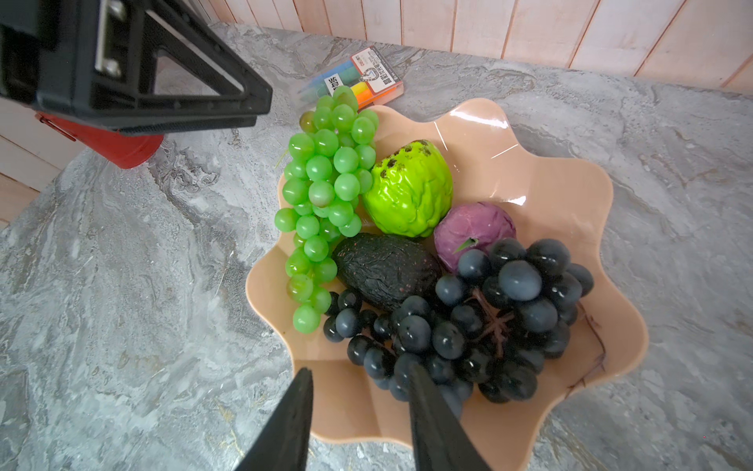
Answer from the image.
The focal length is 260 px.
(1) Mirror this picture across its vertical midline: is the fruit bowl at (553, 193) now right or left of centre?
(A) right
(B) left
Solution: (B)
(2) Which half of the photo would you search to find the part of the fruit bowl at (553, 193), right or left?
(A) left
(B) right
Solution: (B)
